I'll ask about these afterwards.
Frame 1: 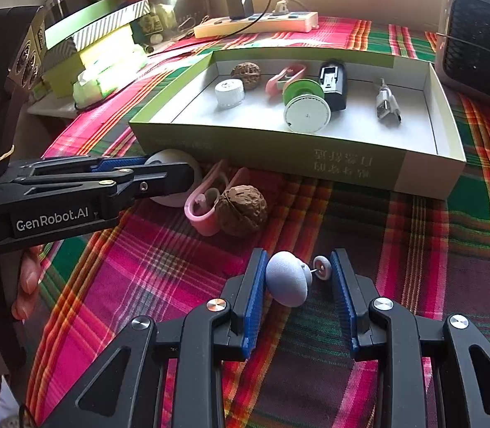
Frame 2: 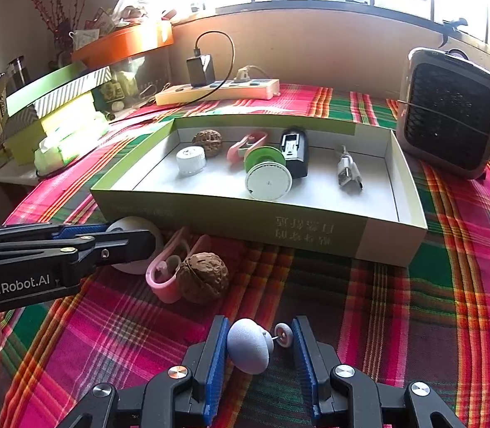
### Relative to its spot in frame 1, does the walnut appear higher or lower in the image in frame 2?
Lower

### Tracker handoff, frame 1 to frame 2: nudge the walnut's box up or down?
Down

